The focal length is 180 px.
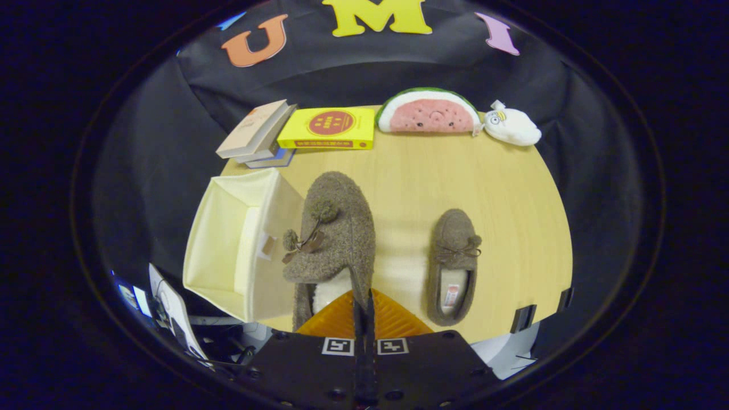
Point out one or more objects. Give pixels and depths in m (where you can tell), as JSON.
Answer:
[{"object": "yellow book", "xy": [329, 128], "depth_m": 0.460}, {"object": "cream fabric storage box", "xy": [228, 239], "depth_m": 0.324}, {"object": "wooden table", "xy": [410, 176], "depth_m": 0.419}, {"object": "small white plush", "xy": [511, 126], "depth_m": 0.361}, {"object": "watermelon plush", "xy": [427, 113], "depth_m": 0.404}, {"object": "fuzzy brown slipper", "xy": [336, 228]}]

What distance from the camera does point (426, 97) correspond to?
0.381 metres

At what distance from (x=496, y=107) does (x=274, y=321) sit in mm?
917

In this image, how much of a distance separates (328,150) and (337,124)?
0.296ft

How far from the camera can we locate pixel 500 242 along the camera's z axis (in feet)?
1.035

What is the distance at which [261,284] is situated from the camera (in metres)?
0.195

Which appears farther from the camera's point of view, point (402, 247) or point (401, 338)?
point (402, 247)

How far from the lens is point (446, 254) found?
25.5cm

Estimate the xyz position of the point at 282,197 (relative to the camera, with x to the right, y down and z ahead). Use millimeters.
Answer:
(-136, -19, 265)

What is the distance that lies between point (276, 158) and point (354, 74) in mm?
496

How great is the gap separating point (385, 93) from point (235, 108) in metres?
0.766

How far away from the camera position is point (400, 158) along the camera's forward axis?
1.473ft

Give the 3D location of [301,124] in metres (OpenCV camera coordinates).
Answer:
(-0.205, -0.288, 0.469)

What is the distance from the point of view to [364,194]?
1.344ft

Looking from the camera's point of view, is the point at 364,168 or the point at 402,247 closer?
the point at 402,247

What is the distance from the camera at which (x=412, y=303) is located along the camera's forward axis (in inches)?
11.22

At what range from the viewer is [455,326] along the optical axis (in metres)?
0.244

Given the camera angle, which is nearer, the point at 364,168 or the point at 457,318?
the point at 457,318
